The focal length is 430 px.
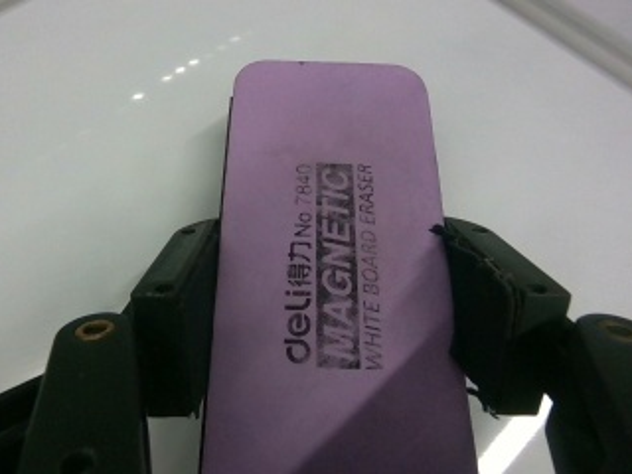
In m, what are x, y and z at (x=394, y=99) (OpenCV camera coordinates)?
(0.018, -0.032, 0.101)

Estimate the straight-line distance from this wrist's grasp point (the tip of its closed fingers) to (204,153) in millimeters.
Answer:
57

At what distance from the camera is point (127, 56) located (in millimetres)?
151

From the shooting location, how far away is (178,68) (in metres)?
0.15

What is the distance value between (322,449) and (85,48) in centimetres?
15.7

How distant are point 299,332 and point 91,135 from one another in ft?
0.35

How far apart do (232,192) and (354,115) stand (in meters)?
0.03

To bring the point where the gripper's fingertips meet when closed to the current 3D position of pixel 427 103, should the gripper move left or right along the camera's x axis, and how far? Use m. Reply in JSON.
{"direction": "right", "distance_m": 0.024}

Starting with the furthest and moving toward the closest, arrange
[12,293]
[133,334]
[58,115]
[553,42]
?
[553,42], [58,115], [12,293], [133,334]

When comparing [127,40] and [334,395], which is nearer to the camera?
[334,395]

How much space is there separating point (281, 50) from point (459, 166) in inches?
2.99

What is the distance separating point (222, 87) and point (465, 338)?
0.378 ft

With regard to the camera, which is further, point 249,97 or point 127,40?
point 127,40

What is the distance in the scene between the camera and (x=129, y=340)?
0.06 meters

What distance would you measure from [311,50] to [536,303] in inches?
4.94

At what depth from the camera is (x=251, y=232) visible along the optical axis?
86 millimetres

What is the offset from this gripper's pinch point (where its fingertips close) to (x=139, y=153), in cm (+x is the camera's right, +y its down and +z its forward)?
(-6.0, -3.5, 2.2)

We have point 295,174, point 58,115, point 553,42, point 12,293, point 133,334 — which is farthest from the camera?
point 553,42

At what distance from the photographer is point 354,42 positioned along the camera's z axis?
160 mm

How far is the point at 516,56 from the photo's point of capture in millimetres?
163

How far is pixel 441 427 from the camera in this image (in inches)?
2.99

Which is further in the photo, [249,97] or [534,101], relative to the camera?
[534,101]

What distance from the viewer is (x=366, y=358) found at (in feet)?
0.26

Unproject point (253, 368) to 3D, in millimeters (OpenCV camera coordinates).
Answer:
(-11, 24, 76)

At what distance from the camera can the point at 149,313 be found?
6.6cm

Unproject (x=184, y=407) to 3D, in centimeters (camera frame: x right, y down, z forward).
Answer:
(-2.2, 2.9, 7.1)

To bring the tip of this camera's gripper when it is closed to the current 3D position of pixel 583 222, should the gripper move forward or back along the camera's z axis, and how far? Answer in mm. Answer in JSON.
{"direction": "forward", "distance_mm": 24}
